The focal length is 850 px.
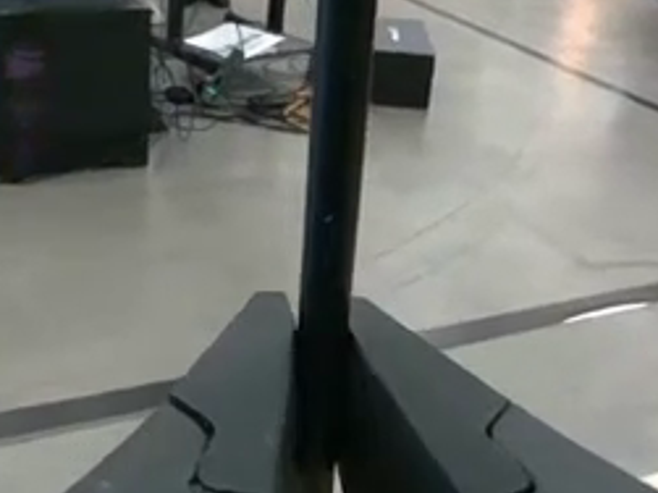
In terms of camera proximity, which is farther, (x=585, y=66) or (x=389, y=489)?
(x=585, y=66)

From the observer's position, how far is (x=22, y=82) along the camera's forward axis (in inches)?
82.89

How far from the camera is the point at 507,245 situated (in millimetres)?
2125

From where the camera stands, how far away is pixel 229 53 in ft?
8.828

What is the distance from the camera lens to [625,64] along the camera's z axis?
3.470 metres

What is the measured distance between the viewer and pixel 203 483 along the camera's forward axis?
6.2 cm

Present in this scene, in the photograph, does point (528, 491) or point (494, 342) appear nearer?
point (528, 491)

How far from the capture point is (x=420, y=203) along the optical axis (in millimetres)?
2281

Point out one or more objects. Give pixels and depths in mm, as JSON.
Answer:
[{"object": "candle stick holder", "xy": [331, 98], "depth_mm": 87}]

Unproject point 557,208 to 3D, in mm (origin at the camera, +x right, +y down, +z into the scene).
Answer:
(597, -106, 2333)

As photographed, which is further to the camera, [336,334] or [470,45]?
[470,45]

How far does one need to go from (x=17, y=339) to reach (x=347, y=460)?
5.470ft

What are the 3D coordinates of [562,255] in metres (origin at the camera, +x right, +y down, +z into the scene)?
(0.547, 0.017, 2.101)

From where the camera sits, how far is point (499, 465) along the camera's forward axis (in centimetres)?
6.7

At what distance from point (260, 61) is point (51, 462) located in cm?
168.9

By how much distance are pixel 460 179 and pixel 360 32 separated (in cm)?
237.2

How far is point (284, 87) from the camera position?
2.719 metres

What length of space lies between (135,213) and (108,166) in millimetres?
275
